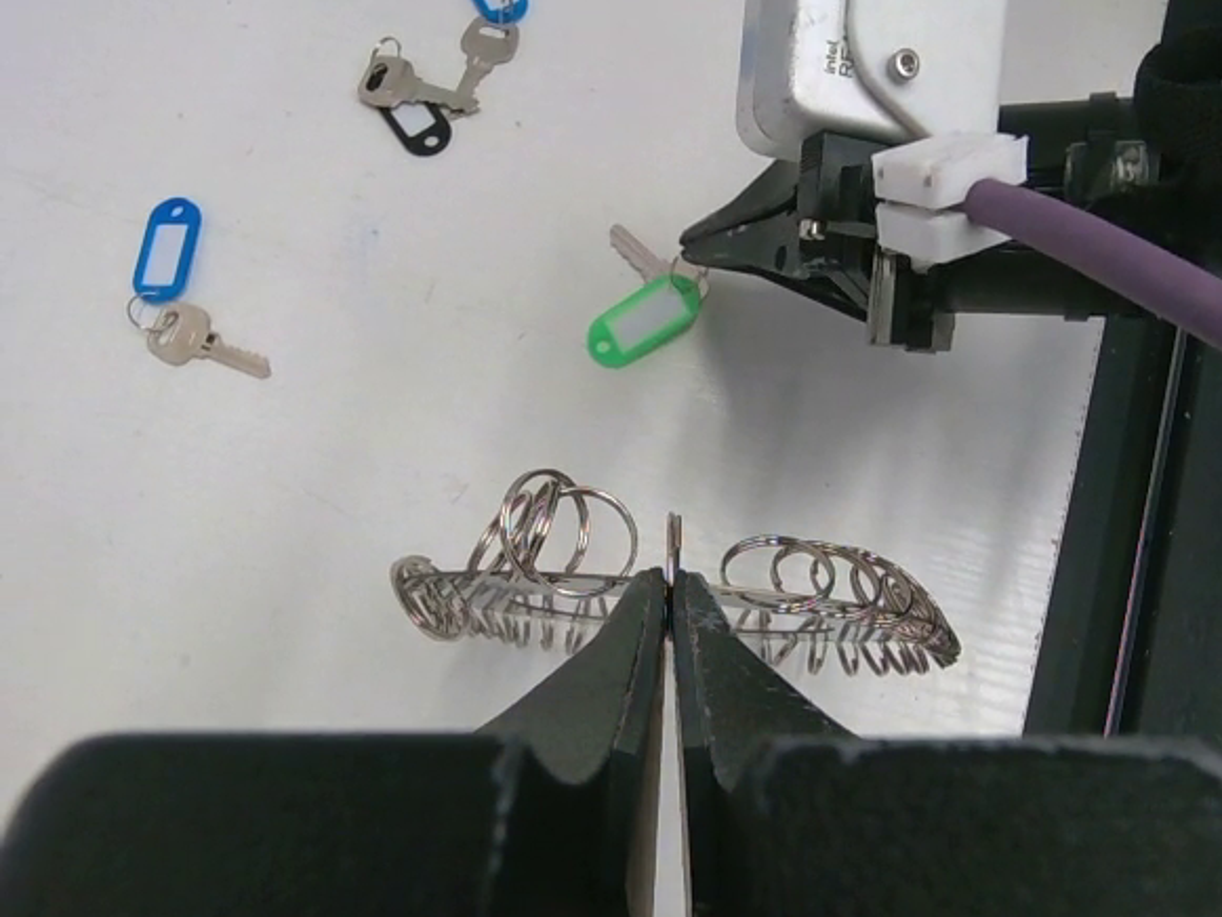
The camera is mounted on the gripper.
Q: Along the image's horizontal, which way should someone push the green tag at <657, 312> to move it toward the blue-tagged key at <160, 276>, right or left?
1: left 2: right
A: 1: left
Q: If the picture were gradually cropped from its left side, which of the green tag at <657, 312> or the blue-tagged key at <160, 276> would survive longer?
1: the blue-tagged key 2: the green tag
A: 2: the green tag
